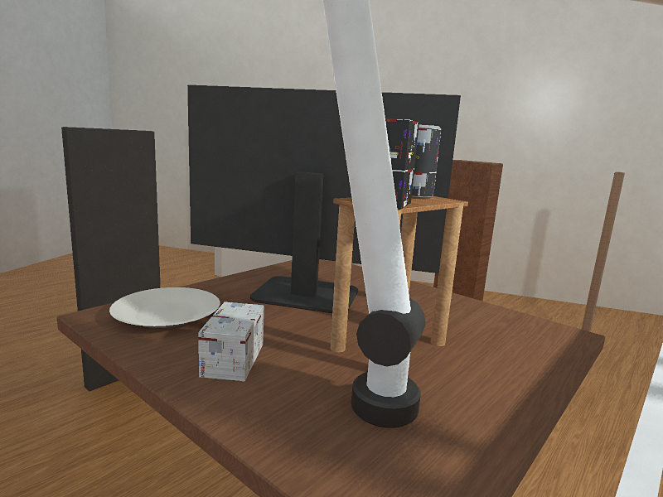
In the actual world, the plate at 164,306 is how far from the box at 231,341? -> Approximately 32.3cm
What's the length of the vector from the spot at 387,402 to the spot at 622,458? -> Approximately 191.3cm
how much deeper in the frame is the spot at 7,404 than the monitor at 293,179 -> Approximately 105.5cm
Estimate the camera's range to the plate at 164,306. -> Approximately 90.4cm
